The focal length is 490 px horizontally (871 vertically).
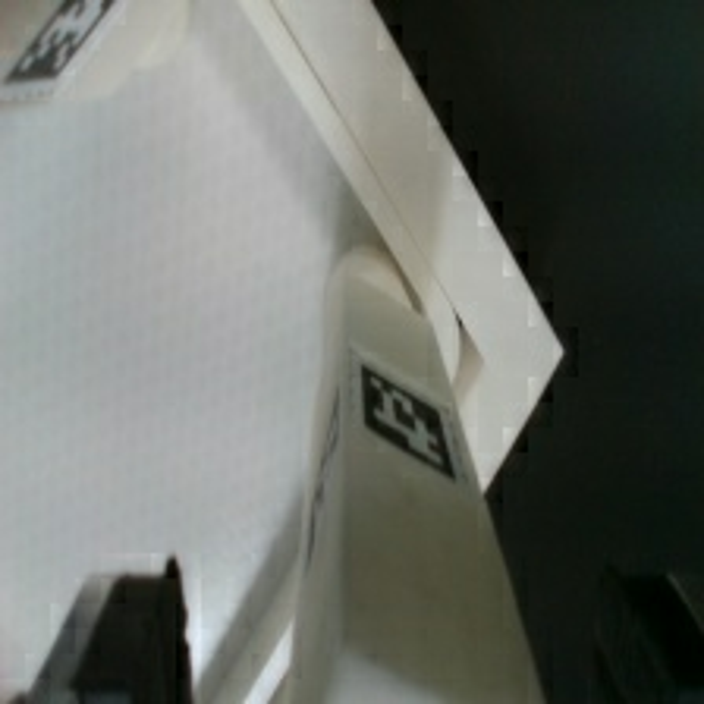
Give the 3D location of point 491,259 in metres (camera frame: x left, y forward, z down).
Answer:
(-0.046, 0.168, -0.017)

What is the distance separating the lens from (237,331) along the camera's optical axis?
0.631 feet

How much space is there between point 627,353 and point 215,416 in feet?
0.557

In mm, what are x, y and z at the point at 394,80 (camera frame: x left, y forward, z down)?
(-12, 155, -47)

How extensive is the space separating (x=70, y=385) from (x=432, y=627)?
0.173 m

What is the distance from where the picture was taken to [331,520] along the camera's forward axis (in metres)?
0.081

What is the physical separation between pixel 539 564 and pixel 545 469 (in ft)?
0.085

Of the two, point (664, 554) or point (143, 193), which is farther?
point (664, 554)

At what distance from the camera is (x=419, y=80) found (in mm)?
183

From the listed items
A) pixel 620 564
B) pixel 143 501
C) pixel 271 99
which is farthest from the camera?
pixel 620 564

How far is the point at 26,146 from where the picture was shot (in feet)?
0.574

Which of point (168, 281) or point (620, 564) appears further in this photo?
point (620, 564)

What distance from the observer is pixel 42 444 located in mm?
193

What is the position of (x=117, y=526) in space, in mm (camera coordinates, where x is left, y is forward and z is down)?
(97, 201, 41)

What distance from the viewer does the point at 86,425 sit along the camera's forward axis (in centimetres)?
19.4

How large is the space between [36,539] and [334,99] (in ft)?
0.512

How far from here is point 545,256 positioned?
0.649ft

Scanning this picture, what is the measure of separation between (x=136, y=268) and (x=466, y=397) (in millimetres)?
124

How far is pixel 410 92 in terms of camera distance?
0.156 metres

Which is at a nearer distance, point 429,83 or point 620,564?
point 429,83

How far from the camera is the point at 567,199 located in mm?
195

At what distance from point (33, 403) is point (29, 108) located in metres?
0.062

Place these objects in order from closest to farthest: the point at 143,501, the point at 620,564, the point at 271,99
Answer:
the point at 271,99
the point at 143,501
the point at 620,564
